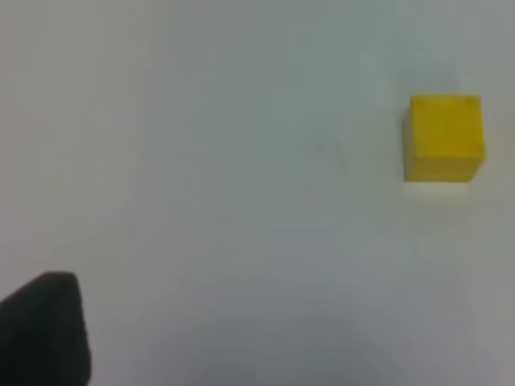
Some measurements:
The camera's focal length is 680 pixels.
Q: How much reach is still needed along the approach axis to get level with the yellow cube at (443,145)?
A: about 24 centimetres
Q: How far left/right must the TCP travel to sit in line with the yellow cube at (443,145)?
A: right 5 centimetres
